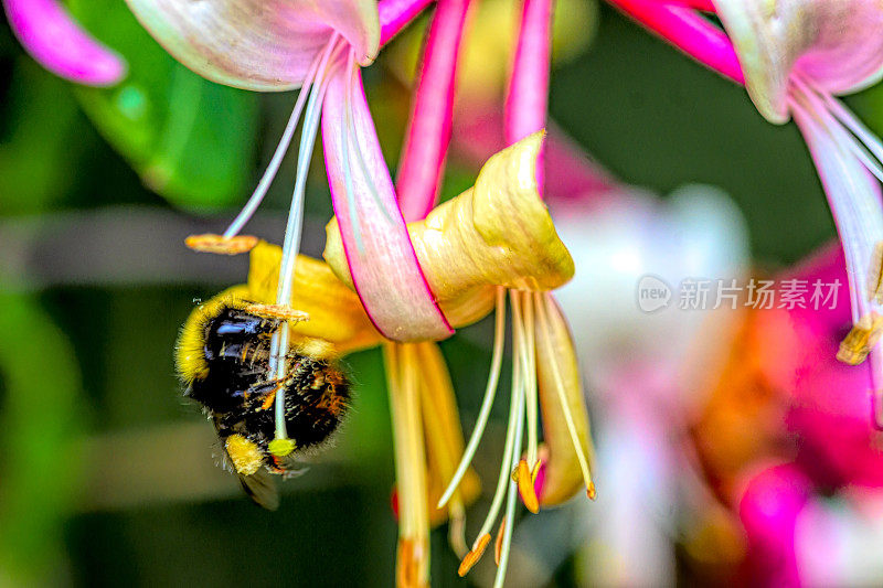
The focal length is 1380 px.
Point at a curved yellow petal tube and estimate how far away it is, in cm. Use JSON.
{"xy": [483, 239], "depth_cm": 8.4}
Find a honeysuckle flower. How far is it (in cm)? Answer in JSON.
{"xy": [464, 296], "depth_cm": 9.0}
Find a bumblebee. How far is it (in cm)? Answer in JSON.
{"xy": [251, 389], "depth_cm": 9.2}
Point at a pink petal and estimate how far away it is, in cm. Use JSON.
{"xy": [373, 222], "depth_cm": 8.6}
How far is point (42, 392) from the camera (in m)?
0.138
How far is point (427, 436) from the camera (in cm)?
10.6
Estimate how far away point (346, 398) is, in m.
0.098
